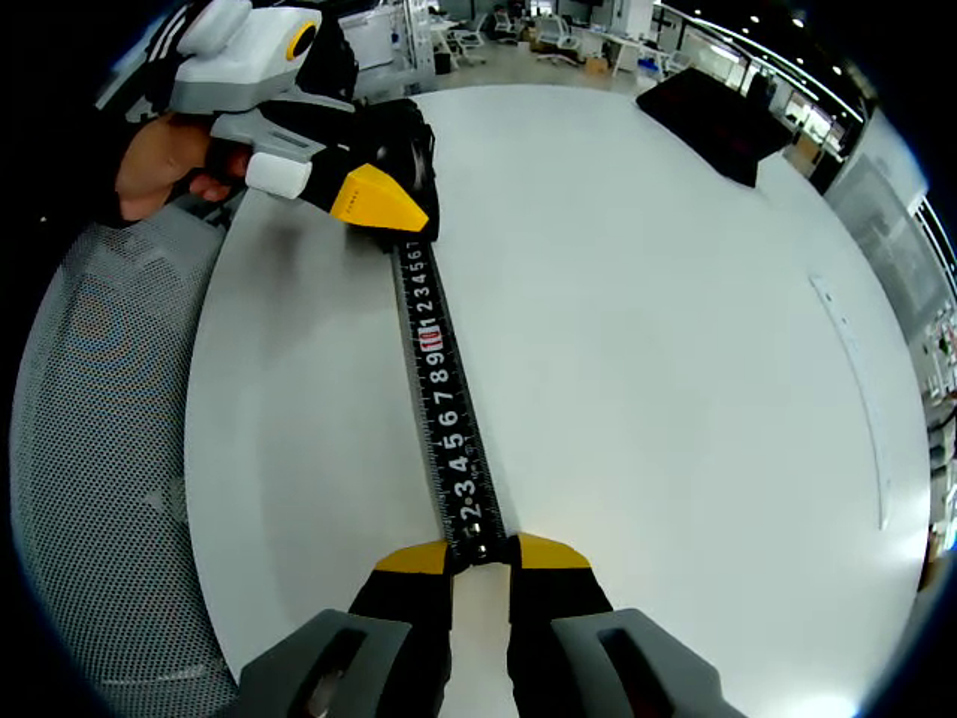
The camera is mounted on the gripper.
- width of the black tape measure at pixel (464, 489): 2.1 cm
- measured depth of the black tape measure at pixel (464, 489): 11.4 cm
